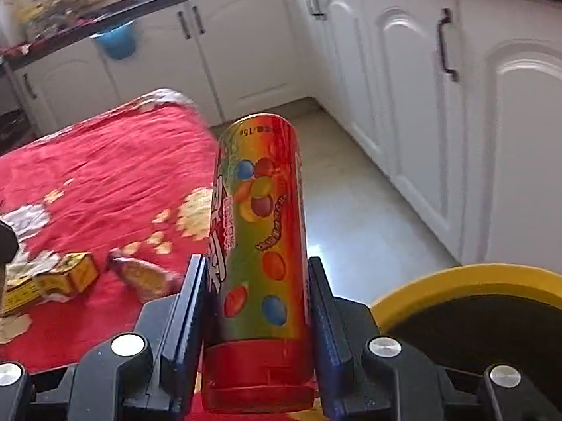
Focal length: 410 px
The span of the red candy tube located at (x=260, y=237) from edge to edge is 27 mm.
